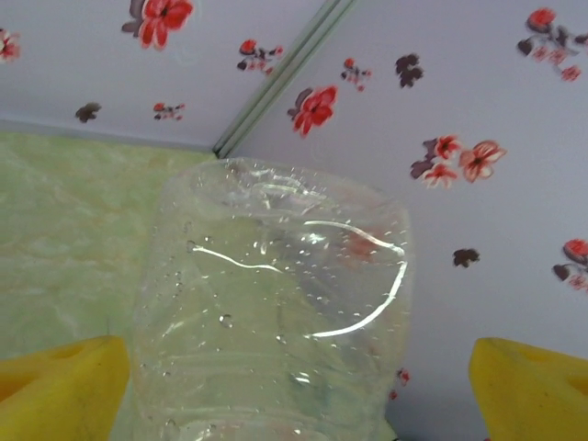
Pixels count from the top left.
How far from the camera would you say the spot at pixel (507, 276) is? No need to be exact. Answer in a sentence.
Looking through the camera, the spot at pixel (507, 276) is about 57 cm away.
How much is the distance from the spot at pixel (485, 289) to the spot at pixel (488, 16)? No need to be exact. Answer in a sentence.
The actual distance between the spot at pixel (485, 289) and the spot at pixel (488, 16) is close to 43 cm.
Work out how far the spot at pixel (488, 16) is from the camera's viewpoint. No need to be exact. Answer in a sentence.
The camera is separated from the spot at pixel (488, 16) by 55 cm.
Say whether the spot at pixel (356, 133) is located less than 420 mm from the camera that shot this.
No.
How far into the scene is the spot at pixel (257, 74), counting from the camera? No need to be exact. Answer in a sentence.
The camera sees the spot at pixel (257, 74) at a depth of 72 cm.
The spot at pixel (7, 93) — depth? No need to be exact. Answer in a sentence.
Measured from the camera, the spot at pixel (7, 93) is 47 cm away.
